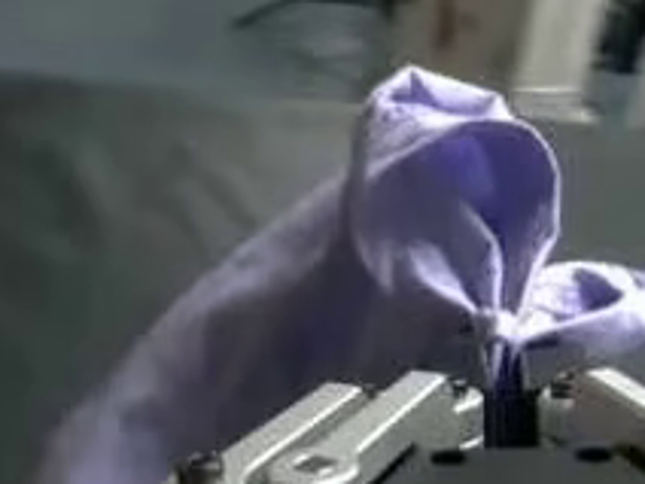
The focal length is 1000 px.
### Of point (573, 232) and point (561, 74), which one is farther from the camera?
point (561, 74)

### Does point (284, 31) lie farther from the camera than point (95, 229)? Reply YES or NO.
YES

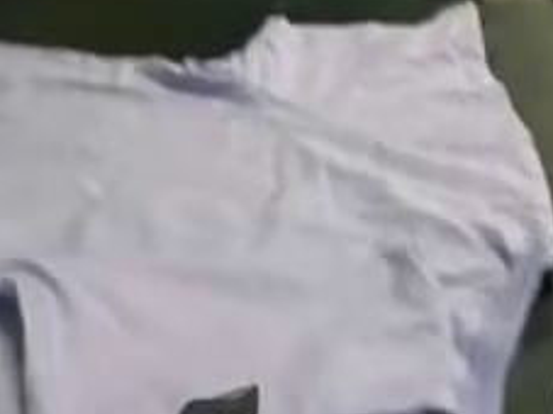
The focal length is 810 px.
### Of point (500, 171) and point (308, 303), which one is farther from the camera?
point (500, 171)

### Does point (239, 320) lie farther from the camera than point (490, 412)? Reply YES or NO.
YES

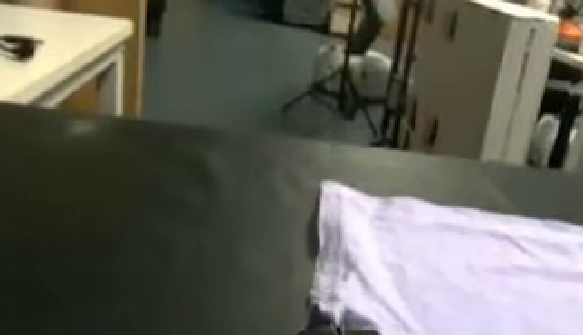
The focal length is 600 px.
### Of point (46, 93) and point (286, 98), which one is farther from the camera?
point (286, 98)

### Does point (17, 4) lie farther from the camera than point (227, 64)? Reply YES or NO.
NO

